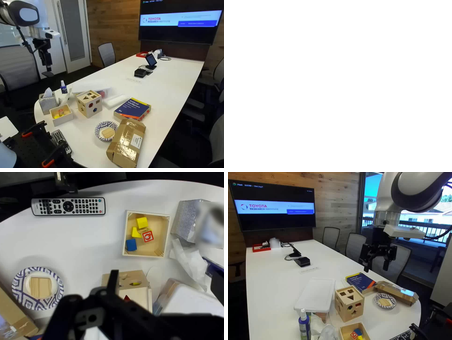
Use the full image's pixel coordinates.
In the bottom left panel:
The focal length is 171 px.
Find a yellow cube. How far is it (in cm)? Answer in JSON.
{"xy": [141, 222], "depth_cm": 50.4}
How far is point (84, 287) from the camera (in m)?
0.589
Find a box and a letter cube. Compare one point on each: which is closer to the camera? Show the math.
Box: at (159, 232), depth ≈ 56.4 cm
Letter cube: at (148, 236), depth ≈ 50.0 cm
Compare the depths: 50.0 < 56.4
Answer: letter cube
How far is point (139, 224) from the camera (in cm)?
50.6
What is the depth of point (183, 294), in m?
0.524
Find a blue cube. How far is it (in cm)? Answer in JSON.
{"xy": [131, 244], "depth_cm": 54.0}
